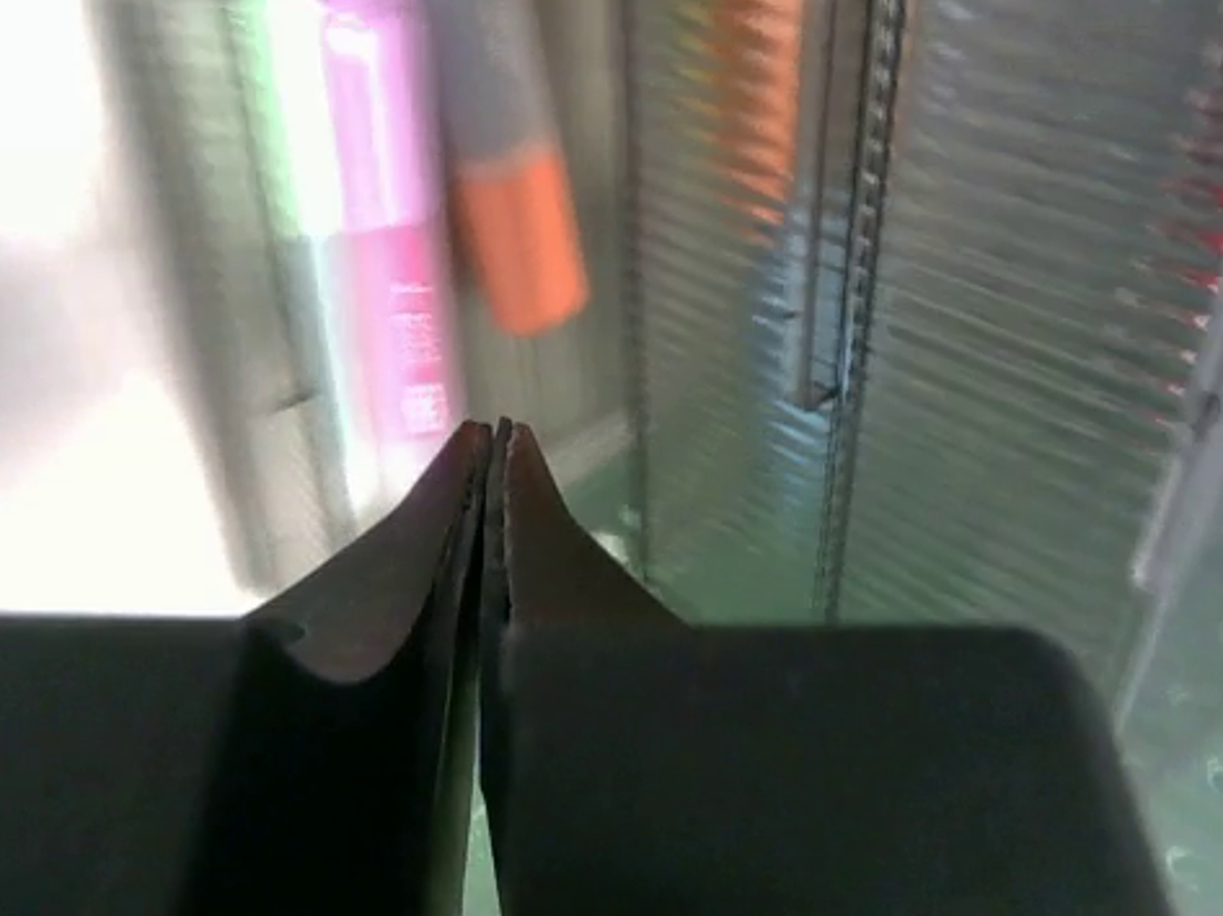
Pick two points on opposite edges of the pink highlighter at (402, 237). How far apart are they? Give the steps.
Physical size: about 1.8 cm
Endpoints: (351, 243), (441, 233)
Apparent size = sqrt((441 - 351)^2 + (243 - 233)^2) = 91 px
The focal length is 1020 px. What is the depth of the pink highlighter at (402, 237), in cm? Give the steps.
Distance from the camera = focal length * physical size / apparent size = 1020 * 1.8 / 91 = 20.2 cm
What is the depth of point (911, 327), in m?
0.15
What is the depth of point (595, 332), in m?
0.28
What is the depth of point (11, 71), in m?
0.17
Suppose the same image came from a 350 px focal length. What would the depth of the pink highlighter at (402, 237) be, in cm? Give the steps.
Distance from the camera = focal length * physical size / apparent size = 350 * 1.8 / 91 = 6.9 cm
